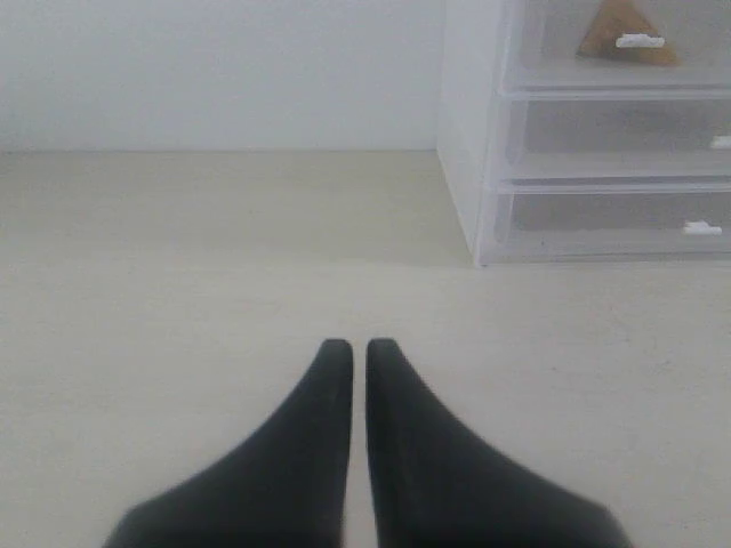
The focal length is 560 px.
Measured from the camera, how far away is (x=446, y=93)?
0.572 metres

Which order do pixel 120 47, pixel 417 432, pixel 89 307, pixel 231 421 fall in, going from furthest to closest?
1. pixel 120 47
2. pixel 89 307
3. pixel 231 421
4. pixel 417 432

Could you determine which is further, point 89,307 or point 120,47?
point 120,47

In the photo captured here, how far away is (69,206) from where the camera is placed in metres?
0.543

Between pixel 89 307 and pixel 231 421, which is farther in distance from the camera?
pixel 89 307

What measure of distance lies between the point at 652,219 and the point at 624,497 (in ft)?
0.809

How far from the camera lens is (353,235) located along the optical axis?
0.505 metres

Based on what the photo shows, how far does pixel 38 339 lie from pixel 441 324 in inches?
10.91

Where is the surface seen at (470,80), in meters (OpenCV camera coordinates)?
(0.085, -0.134, 0.451)

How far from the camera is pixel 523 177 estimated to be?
419mm

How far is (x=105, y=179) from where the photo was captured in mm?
591

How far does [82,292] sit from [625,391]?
38.7 centimetres

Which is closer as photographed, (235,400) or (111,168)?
(235,400)

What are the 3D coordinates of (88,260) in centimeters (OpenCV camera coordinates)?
(-22.6, 1.0, 46.5)

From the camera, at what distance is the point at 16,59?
1.948ft

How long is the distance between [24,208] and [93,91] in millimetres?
154

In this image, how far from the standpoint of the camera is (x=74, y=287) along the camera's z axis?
1.428 ft

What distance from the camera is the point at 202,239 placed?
1.631 feet

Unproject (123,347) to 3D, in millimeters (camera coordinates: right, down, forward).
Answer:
(-160, 66, 379)

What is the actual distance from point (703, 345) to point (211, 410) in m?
0.329

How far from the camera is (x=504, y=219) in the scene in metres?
0.444

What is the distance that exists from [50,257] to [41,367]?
0.137 metres

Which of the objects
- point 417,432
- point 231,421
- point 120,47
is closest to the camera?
point 417,432
